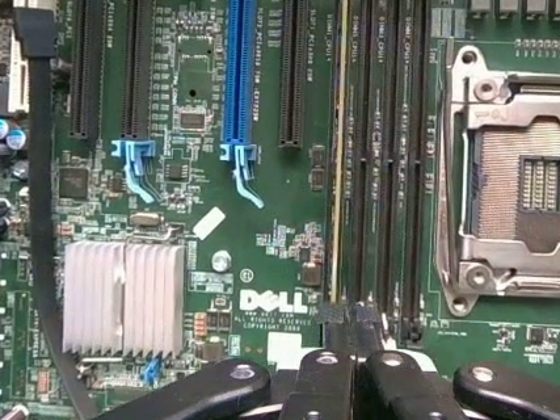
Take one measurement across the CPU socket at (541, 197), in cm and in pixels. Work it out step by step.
Actual span ≈ 8.3 cm
Opposite edges: (538, 296), (546, 74)
Span in the image = √((546 − 538)² + (296 − 74)²) = 222 px
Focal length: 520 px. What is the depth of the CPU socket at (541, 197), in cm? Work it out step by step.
Depth = focal length × actual span ÷ span in the image = 520 × 8.3 ÷ 222 = 19.4 cm
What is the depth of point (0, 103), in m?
0.205
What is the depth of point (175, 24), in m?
0.205
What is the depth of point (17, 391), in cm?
20.7
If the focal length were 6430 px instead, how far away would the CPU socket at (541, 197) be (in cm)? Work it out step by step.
Depth = focal length × actual span ÷ span in the image = 6430 × 8.3 ÷ 222 = 240.4 cm
